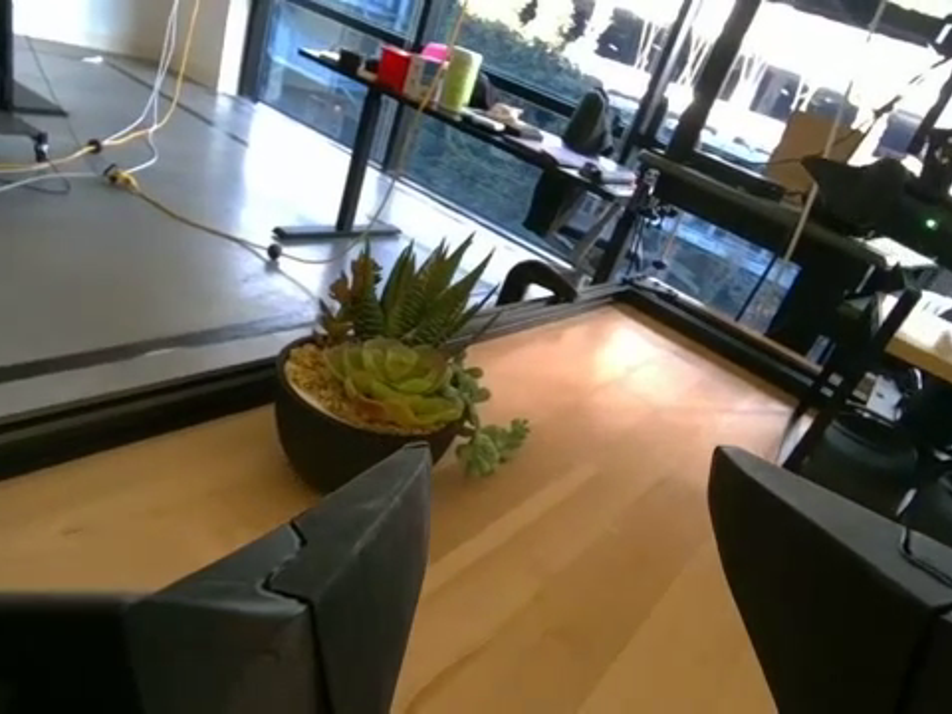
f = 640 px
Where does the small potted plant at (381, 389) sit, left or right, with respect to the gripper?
Left

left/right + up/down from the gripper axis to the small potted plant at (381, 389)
6.6 cm left, then 5.9 cm down

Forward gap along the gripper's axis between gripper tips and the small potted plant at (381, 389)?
18.1 cm

